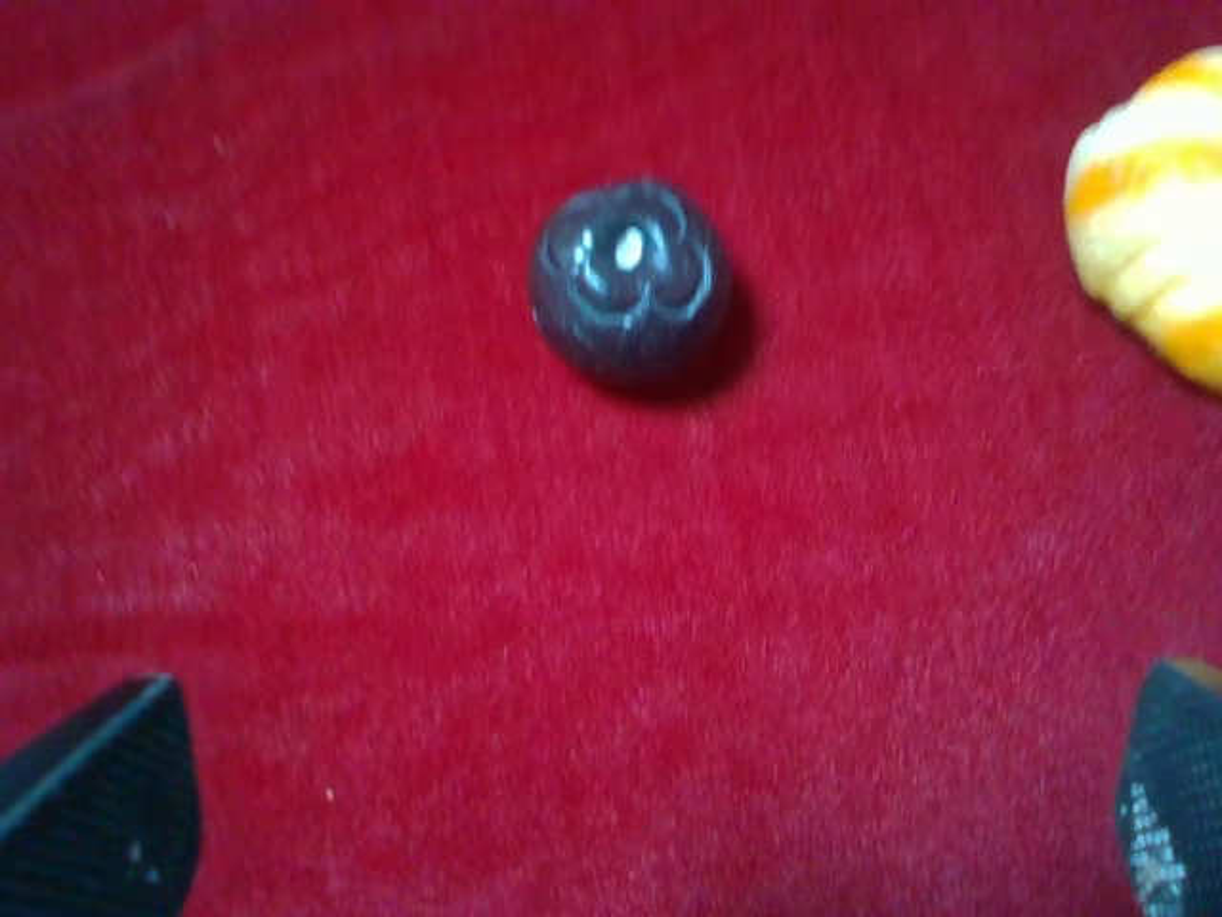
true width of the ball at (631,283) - 56mm.
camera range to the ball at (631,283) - 316mm.
